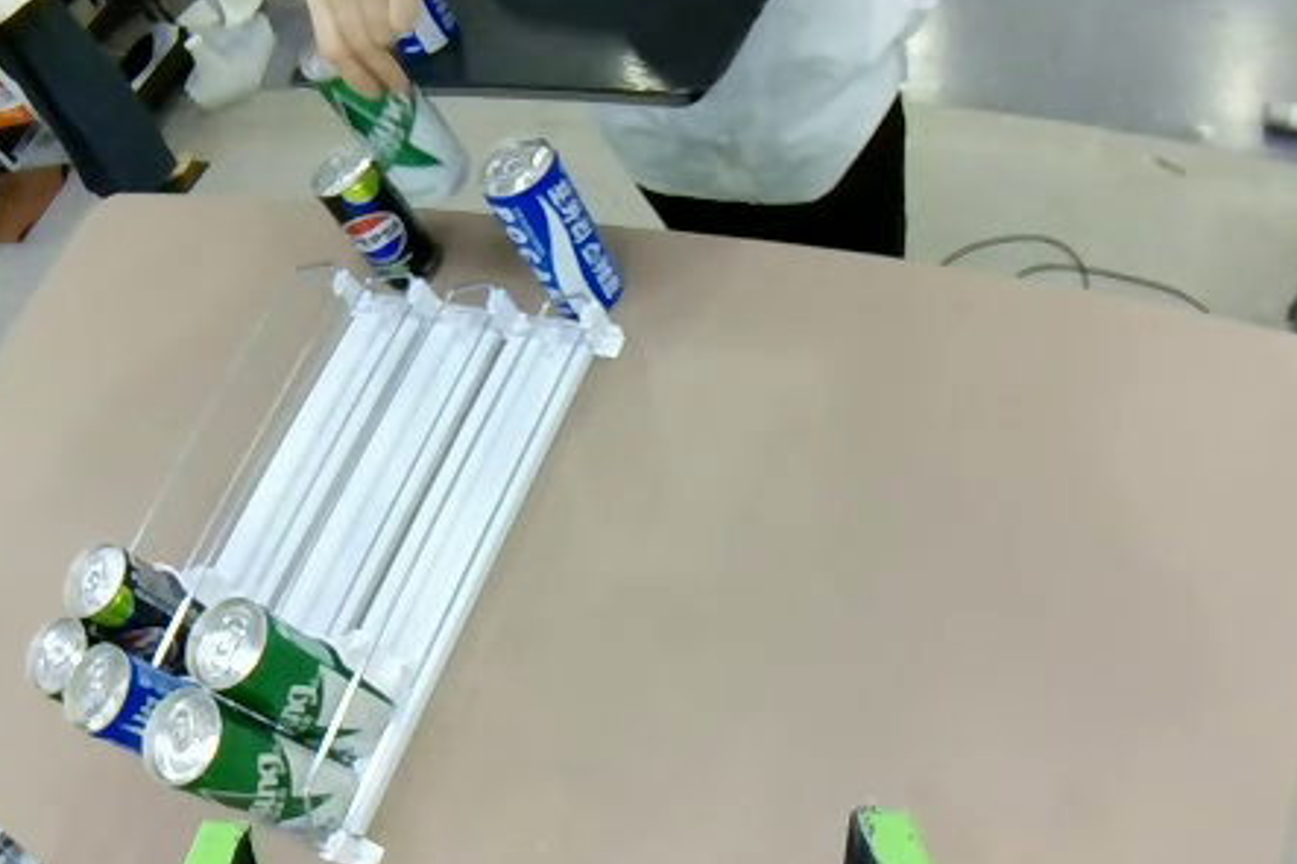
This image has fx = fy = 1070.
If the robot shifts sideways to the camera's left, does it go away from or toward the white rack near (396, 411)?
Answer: Toward
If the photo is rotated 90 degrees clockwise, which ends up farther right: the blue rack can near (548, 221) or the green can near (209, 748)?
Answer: The blue rack can
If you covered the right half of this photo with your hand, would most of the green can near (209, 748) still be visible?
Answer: Yes
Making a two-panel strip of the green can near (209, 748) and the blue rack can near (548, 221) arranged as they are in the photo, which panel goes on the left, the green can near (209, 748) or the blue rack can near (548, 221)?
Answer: The green can
